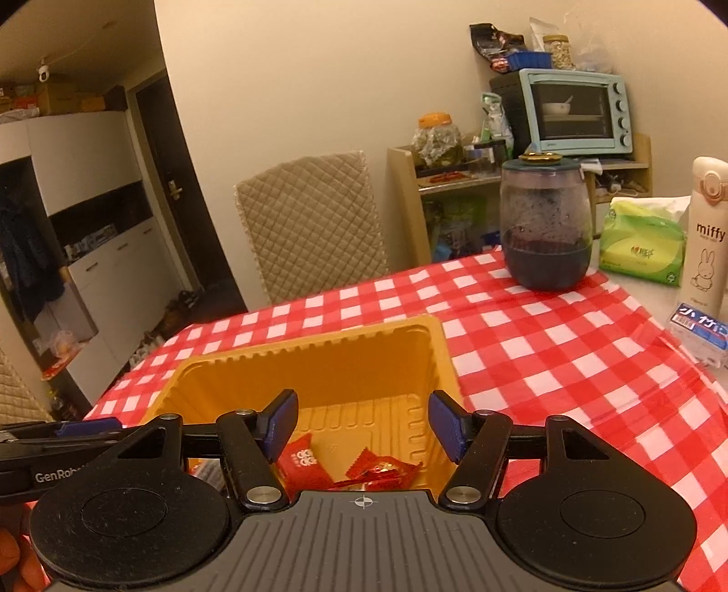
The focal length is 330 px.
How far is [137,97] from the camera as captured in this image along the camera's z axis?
2124 millimetres

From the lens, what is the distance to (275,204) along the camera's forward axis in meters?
1.010

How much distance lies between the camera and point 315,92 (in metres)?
1.038

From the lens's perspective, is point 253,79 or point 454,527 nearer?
point 454,527

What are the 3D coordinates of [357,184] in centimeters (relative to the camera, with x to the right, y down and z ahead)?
(-1.8, -40.5, 100.6)

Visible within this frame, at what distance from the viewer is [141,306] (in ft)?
7.414

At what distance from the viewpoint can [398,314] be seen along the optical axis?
0.436m

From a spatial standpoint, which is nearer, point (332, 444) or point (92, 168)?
point (332, 444)

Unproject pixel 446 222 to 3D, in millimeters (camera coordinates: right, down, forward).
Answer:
(313, -349, 1230)

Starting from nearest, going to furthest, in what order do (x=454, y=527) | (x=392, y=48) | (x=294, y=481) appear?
(x=454, y=527)
(x=294, y=481)
(x=392, y=48)

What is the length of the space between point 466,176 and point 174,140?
108.57 inches

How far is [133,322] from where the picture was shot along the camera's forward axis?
2137mm

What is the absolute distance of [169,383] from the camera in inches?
11.86

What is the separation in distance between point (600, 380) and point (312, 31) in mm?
1352

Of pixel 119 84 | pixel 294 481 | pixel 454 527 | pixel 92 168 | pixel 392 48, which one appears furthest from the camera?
pixel 119 84

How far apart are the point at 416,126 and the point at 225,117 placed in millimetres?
717

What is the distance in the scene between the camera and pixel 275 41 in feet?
3.046

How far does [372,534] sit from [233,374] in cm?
30.7

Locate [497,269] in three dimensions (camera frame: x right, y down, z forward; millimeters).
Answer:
(197, -66, 470)

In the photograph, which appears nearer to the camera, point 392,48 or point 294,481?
point 294,481

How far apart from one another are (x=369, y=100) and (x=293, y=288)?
0.736 meters

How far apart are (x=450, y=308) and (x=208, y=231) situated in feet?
9.690

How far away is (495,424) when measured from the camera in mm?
86
